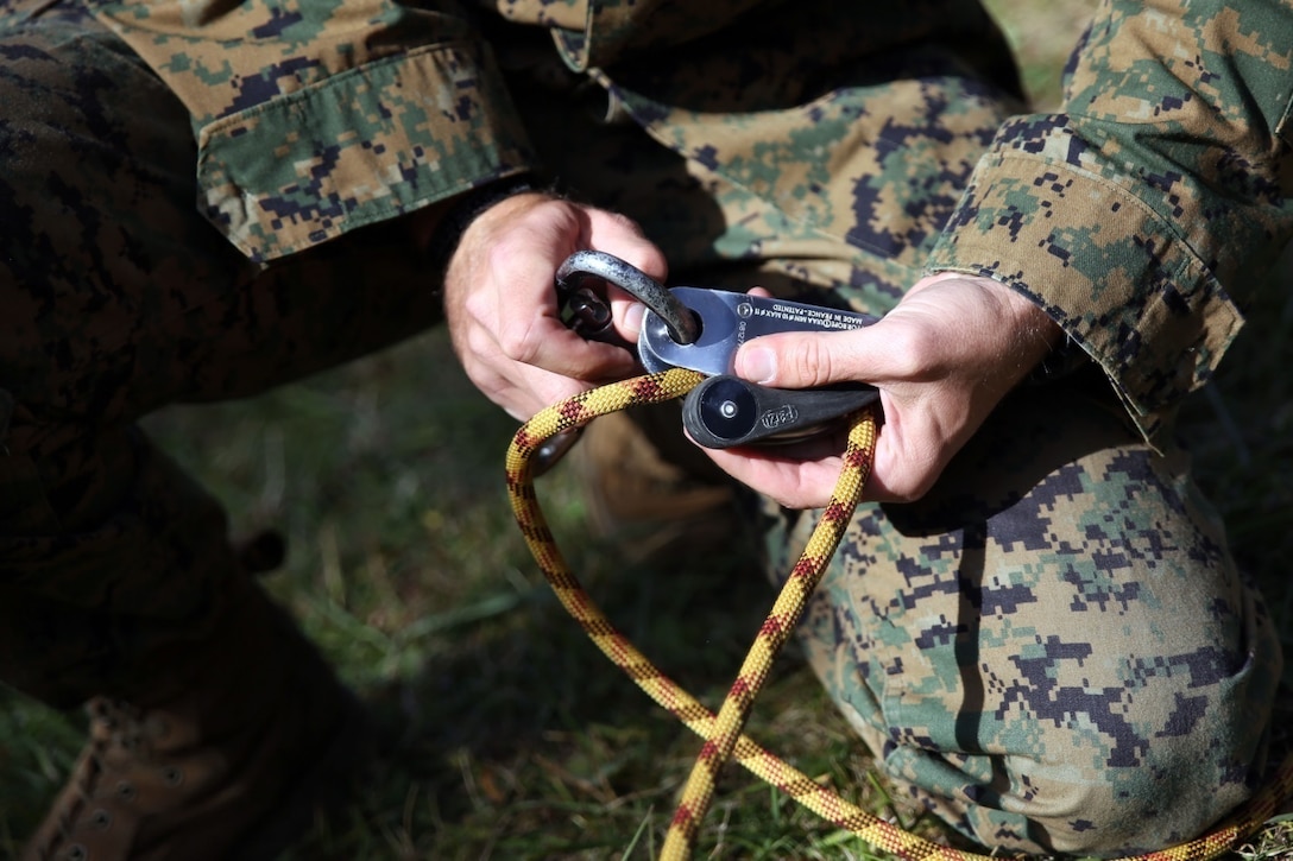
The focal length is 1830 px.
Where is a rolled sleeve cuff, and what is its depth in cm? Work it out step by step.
Position in the image: (358, 150)
Edges: (201, 200), (509, 101)
Apparent span = √((509 - 201)² + (200 - 101)²) = 324 px
True span ≈ 12.8 cm
Depth = focal length · true span / apparent span = 1830 · 12.8 / 324 = 72.3 cm
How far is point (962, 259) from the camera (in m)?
0.66
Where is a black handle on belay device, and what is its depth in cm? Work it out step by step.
Position in the image: (765, 410)
Edges: (683, 418), (880, 394)
Apparent span = √((880 - 683)² + (418 - 394)²) = 198 px
True span ≈ 6.8 cm
Depth = focal length · true span / apparent span = 1830 · 6.8 / 198 = 62.8 cm
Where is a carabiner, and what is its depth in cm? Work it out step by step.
Position in the image: (628, 280)
Edges: (556, 279), (699, 324)
Apparent span = √((699 - 556)² + (324 - 279)²) = 150 px
True span ≈ 5.3 cm
Depth = focal length · true span / apparent span = 1830 · 5.3 / 150 = 64.7 cm
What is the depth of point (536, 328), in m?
0.66
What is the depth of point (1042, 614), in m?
0.68
